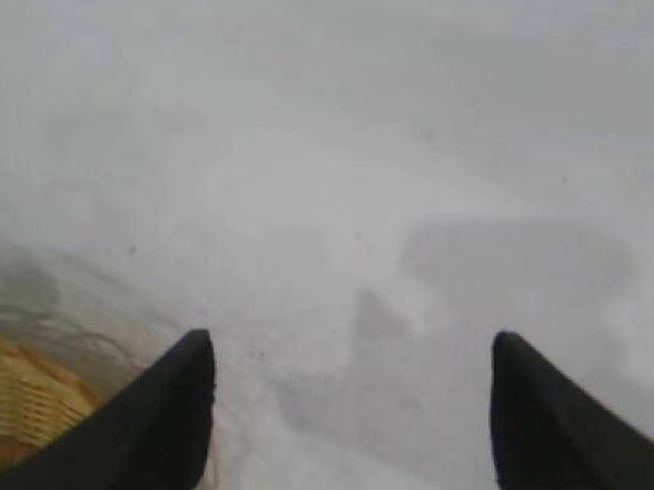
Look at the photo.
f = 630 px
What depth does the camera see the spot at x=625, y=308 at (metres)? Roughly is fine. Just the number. 0.25
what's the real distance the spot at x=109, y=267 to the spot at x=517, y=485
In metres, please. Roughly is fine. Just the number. 0.25
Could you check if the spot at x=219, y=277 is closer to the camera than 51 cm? Yes.
